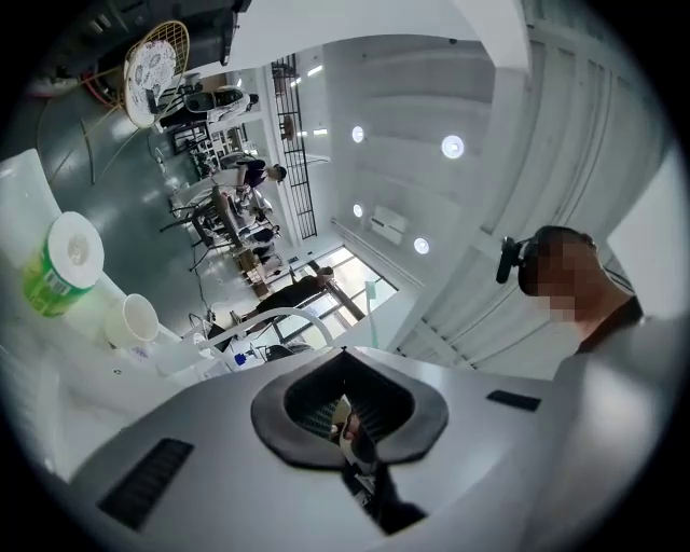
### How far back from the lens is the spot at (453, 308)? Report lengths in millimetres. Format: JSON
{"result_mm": 2008}

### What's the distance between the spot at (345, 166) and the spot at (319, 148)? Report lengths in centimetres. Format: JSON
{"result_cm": 149.7}

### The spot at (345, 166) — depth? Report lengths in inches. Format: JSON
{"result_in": 239.8}

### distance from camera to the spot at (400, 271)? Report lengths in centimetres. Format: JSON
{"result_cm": 573.2}

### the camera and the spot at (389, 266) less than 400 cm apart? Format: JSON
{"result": false}

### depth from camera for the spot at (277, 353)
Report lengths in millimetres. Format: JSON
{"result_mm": 1336}

